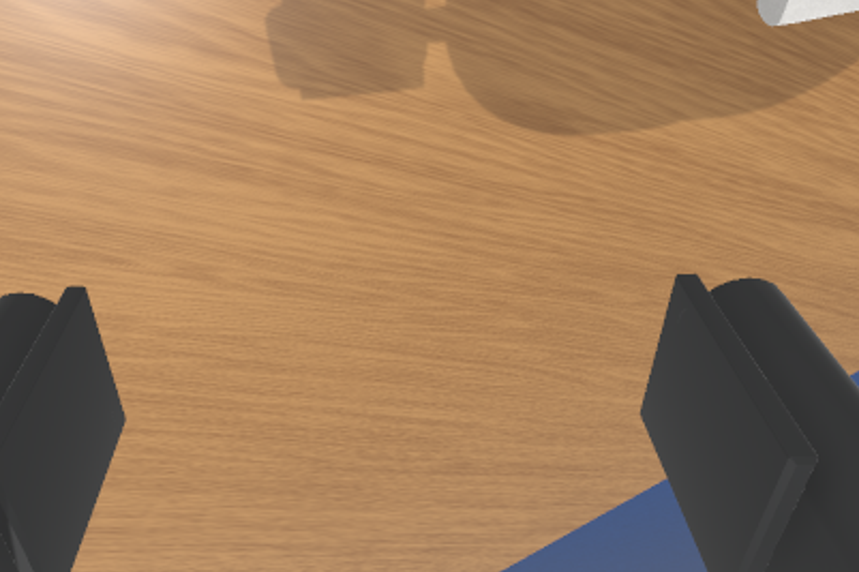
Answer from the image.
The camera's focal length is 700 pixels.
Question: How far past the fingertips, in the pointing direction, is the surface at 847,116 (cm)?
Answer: I'd say 14.8 centimeters.

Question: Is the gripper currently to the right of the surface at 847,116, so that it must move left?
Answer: No

